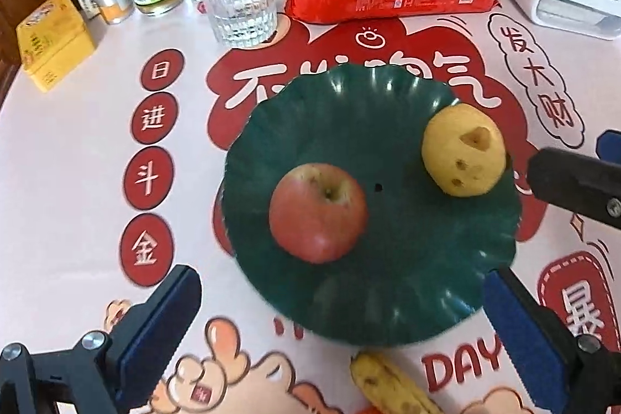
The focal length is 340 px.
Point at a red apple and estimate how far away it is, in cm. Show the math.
Location: (316, 207)
Endpoints: (290, 252), (345, 171)
Apparent span = √((345 - 290)² + (252 - 171)²) = 98 px
Physical span ≈ 6.5 cm
Distance from the camera = focal length × physical span / apparent span = 340 × 6.5 / 98 = 22.6 cm
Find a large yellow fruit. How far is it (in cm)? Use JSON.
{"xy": [464, 146], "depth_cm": 23.6}
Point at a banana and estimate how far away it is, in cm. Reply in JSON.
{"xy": [405, 403], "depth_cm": 18.1}
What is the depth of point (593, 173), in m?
0.080
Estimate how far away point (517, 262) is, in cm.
25.8
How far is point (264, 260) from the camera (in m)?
0.232
